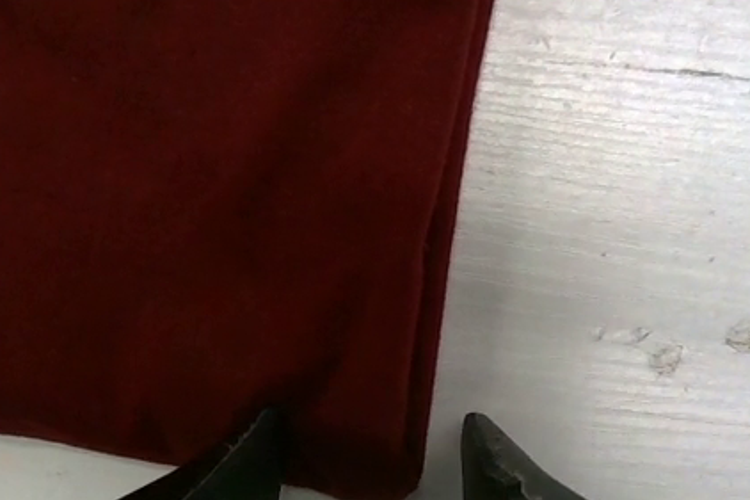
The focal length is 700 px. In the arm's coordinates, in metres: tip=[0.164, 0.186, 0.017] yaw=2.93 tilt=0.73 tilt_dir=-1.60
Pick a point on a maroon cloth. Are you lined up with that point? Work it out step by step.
Maroon cloth: pixel (148, 157)
Spot straight below the gripper: (371, 431)
Gap right in the picture: about -0.047 m
Gap up in the picture: about 0.057 m
Picture right, in the arm's axes = (cos(yaw), sin(yaw)) = (cos(2.93), sin(2.93)) = (-0.978, 0.210)
Picture up, in the arm's axes = (-sin(yaw), cos(yaw)) = (-0.210, -0.978)
Move = gap right * picture right + gap up * picture up = -0.047 * (-0.978, 0.210) + 0.057 * (-0.210, -0.978) = (0.034, -0.066) m
Target = tip + move = (0.164, 0.186) + (0.034, -0.066) = (0.198, 0.120) m
Distance to move = sqrt(0.034^2 + (-0.066)^2) = 0.074 m
Lined up (within 0.02 m)? 0.074 >= 0.02, so no
